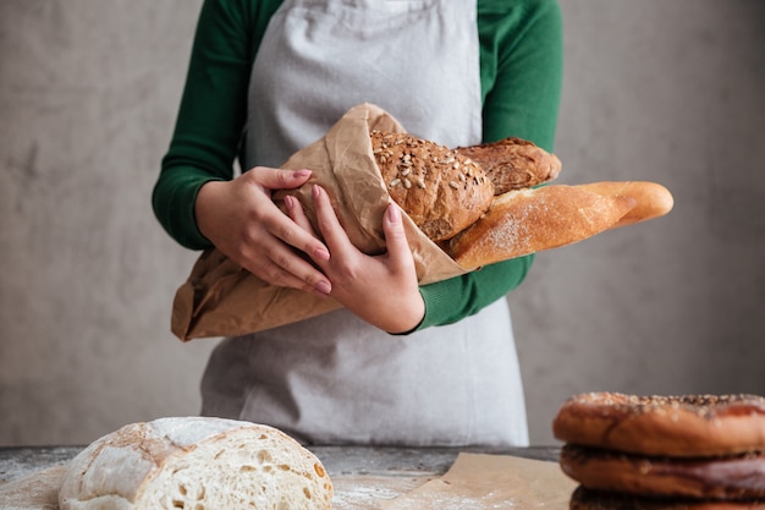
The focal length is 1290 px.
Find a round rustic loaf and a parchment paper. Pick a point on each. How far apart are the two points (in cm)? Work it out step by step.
Round rustic loaf: at (431, 182), depth ~ 128.5 cm
Parchment paper: at (355, 209), depth ~ 130.2 cm
Difference in the image plane ~ 8.2 cm
Depth difference = 130.2 - 128.5 = 1.7 cm
Distance = sqrt(difference in the image plane**2 + depth difference**2) = sqrt(8.2**2 + 1.7**2) = 8.4 cm
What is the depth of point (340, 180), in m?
1.31
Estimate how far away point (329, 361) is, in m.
1.53
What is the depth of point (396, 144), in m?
1.33
